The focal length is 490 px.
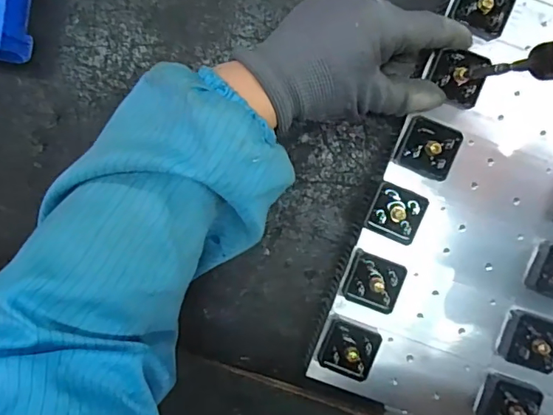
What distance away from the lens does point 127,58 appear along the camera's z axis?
0.356 m

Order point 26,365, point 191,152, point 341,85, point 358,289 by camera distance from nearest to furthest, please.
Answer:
point 26,365, point 191,152, point 341,85, point 358,289

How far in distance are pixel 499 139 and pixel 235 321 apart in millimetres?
232

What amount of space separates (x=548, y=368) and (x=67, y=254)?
12.65 inches

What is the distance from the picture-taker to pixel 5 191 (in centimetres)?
37.2

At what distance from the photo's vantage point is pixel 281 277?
0.380 m

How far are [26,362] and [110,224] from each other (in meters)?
0.074

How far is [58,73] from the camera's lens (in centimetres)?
35.9

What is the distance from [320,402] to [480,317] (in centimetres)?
13.9

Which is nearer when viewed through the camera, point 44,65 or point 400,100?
point 400,100

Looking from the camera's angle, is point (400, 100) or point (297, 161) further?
point (297, 161)

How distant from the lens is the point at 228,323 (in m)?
0.386

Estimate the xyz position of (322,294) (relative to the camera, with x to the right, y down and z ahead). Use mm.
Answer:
(34, 64, 386)

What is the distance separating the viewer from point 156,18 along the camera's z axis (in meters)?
0.352

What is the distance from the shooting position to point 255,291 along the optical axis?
380mm

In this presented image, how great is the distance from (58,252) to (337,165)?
205 millimetres

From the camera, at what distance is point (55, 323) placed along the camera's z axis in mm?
240

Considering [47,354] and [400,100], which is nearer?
[47,354]

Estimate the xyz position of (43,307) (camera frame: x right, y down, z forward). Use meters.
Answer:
(-0.112, 0.047, 0.238)

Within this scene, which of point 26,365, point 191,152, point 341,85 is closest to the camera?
point 26,365

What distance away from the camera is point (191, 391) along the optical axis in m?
0.397

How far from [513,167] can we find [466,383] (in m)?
0.157

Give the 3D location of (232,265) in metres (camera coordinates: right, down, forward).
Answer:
(-0.033, 0.042, 0.371)
